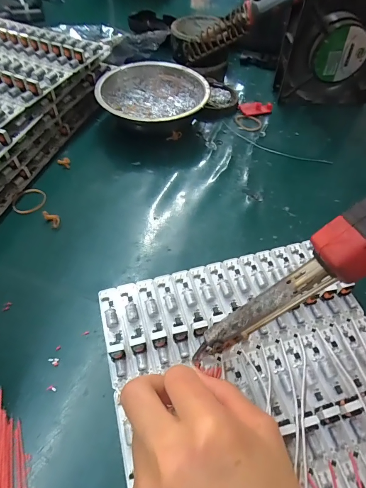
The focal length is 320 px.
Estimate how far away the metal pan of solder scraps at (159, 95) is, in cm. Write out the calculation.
Opposite edges: (94, 91), (210, 91)
Physical size ≈ 13.8 cm
Size in pixels = 210 - 94 = 116 px
Distance from the camera = focal length * physical size / size in pixels = 320 * 13.8 / 116 = 38.1 cm
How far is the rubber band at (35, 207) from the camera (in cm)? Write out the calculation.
Opposite edges: (12, 209), (45, 193)
Physical size ≈ 3.6 cm
Size in pixels = sqrt((45 - 12)^2 + (209 - 193)^2) = 37 px
Distance from the camera = focal length * physical size / size in pixels = 320 * 3.6 / 37 = 31.1 cm
